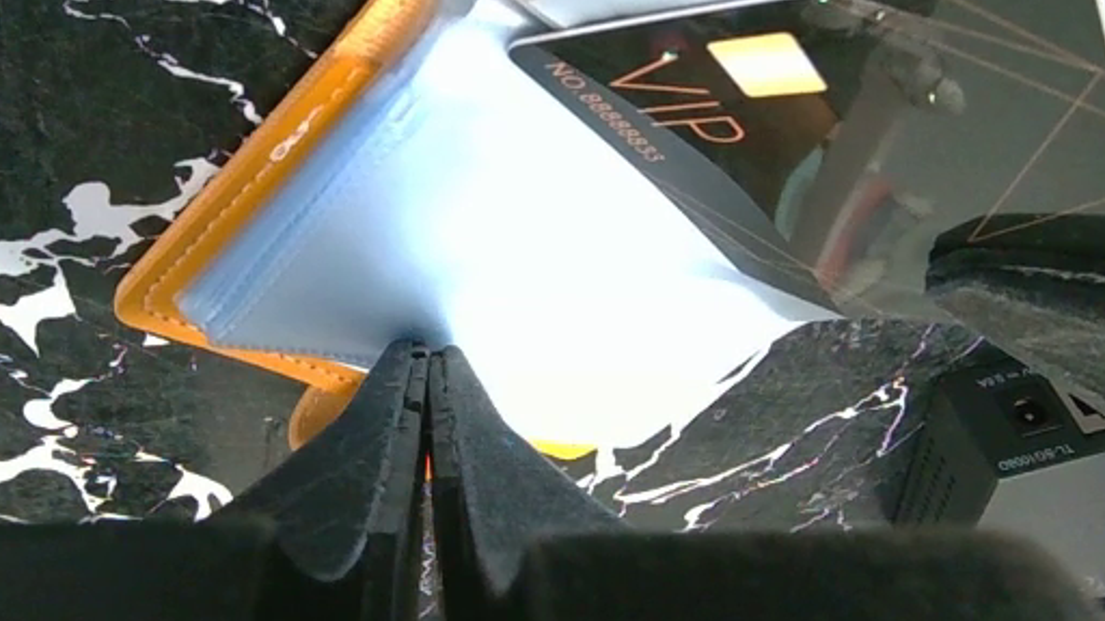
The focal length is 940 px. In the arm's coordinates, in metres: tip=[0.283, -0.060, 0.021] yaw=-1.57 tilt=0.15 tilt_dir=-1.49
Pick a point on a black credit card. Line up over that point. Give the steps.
Black credit card: pixel (870, 123)
Going straight down, the gripper lands at: (416, 321)
Gap right in the picture ≈ 0.048 m
Gap up in the picture ≈ 0.056 m
Picture right, in the arm's axes = (cos(yaw), sin(yaw)) = (cos(-1.57), sin(-1.57)) = (0.001, -1.000)
Picture up, in the arm's axes = (-sin(yaw), cos(yaw)) = (1.000, 0.001)
Move = gap right × picture right + gap up × picture up = 0.048 × (0.001, -1.000) + 0.056 × (1.000, 0.001) = (0.056, -0.048) m
New position = tip + move = (0.283, -0.060) + (0.056, -0.048) = (0.339, -0.108) m
Distance to move = √(0.056² + (-0.048)²) = 0.074 m
Lined up before the move (within 0.02 m)? 0.074 ≥ 0.02, so no
